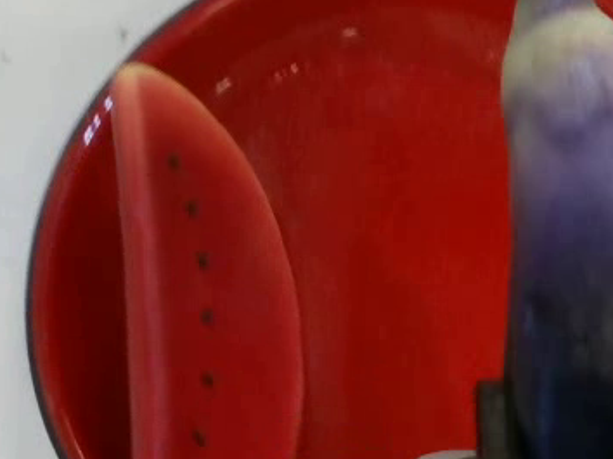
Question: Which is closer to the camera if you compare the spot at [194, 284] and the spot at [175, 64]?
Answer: the spot at [194, 284]

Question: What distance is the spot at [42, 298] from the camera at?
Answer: roughly 35.5 cm

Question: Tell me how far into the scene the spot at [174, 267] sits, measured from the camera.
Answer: roughly 30.2 cm

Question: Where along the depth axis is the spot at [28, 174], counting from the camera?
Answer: roughly 40.3 cm

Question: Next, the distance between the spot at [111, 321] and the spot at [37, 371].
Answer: roughly 3.3 cm

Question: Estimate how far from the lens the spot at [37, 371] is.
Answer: roughly 35.1 cm

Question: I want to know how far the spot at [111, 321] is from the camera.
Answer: roughly 37.3 cm

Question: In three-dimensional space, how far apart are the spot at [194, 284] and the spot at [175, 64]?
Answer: roughly 10.1 cm

